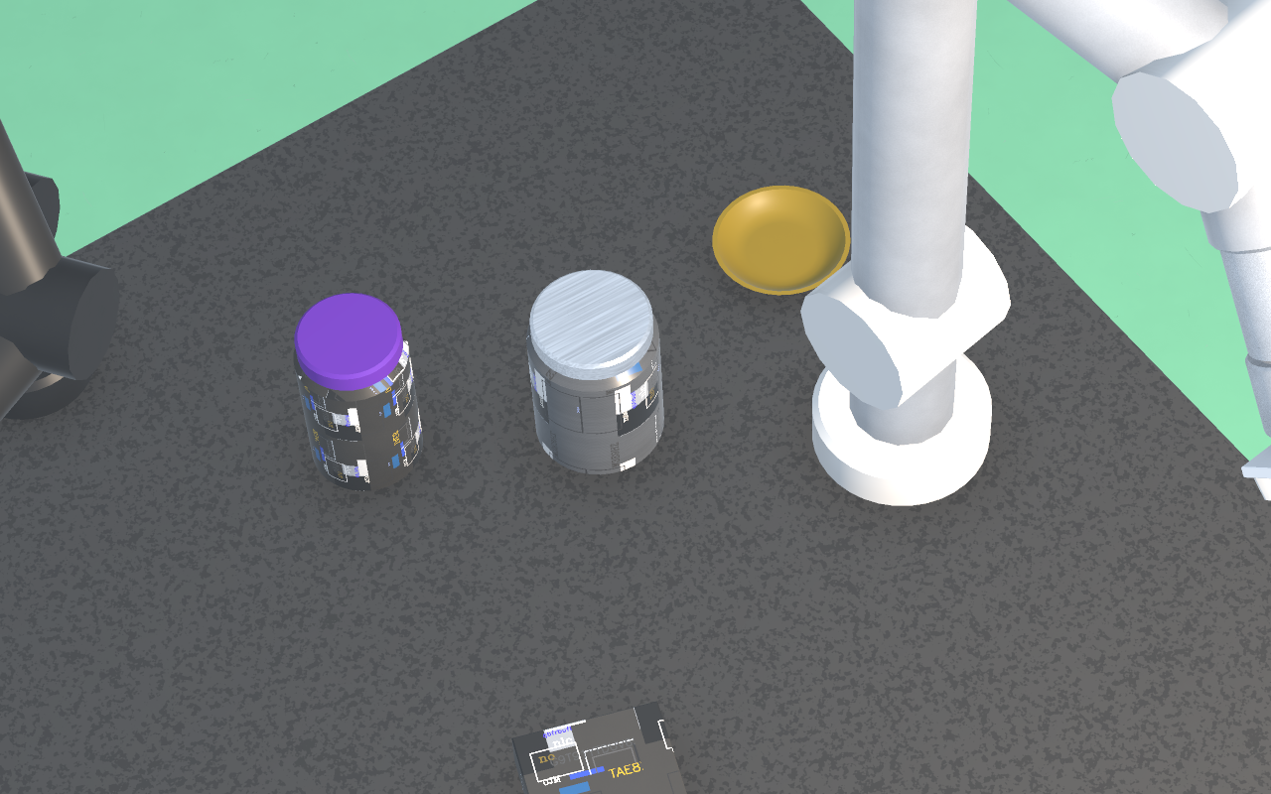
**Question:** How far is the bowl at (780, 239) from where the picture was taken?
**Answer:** 2.22 m

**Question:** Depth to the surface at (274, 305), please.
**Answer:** 2.21 m

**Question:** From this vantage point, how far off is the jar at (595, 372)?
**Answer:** 2.04 m

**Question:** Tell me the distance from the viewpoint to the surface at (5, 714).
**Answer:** 2.05 m

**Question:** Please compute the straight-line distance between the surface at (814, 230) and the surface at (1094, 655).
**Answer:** 0.34 m

